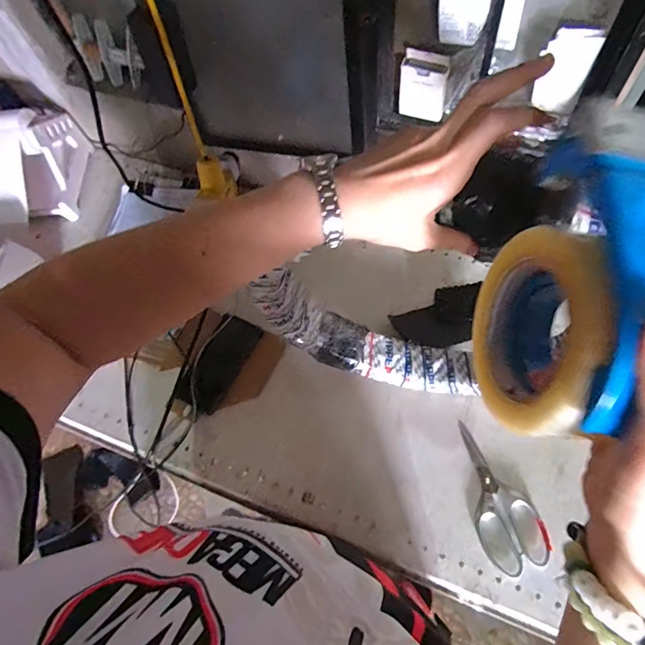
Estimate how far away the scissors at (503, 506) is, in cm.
62.6
